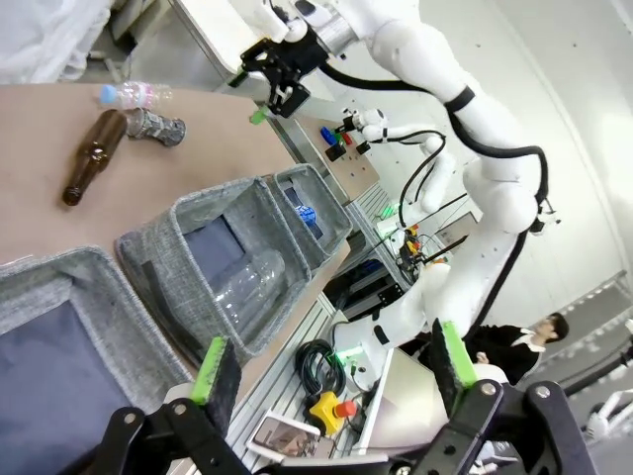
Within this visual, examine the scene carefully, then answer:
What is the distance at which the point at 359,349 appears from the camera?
3.099 ft

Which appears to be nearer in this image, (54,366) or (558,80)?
(54,366)

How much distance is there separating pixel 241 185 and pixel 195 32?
2.831 feet

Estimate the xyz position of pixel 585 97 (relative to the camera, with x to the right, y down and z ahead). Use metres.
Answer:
(2.168, -1.178, 2.155)

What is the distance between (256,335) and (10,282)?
345 mm

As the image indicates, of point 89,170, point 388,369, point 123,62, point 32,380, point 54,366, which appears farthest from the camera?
point 123,62

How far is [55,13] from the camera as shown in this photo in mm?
339

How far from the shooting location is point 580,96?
222.8 centimetres

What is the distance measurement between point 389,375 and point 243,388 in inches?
27.45

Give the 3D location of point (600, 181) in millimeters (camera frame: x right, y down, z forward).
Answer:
(2861, -621, 2780)

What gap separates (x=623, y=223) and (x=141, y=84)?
13.369 feet

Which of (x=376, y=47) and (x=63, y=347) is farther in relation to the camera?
(x=376, y=47)

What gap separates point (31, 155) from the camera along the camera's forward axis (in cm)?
36.5

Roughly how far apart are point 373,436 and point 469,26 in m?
3.340

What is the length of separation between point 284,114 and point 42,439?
546 millimetres

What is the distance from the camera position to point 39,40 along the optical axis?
1.162 ft

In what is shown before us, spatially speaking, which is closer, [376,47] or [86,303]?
[86,303]

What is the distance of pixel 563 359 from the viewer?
2866 mm

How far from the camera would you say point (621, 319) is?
255.6 cm

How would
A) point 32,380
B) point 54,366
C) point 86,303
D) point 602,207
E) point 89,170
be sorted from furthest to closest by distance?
1. point 602,207
2. point 89,170
3. point 86,303
4. point 54,366
5. point 32,380

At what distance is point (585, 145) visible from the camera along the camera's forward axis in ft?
8.917

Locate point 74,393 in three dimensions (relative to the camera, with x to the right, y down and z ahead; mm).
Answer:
(-254, 157, 293)

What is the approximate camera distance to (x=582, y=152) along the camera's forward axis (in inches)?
108.31
